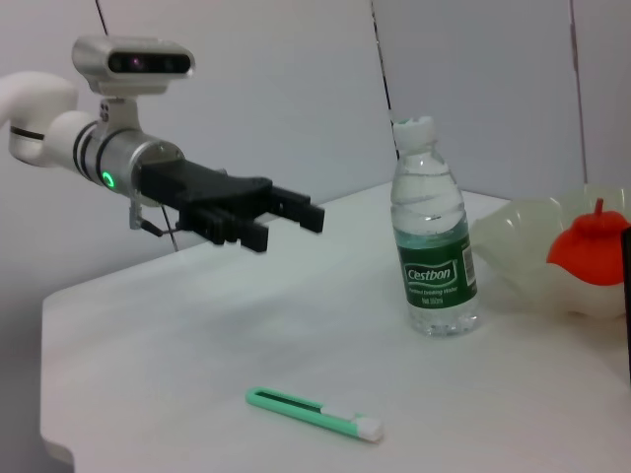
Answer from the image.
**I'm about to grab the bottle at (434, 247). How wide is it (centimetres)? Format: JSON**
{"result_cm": 5.8}

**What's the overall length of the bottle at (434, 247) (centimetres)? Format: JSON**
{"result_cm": 17.7}

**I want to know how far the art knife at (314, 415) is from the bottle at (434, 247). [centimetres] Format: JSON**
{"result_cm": 15.8}

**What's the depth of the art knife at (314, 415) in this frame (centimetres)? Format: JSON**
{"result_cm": 41.6}

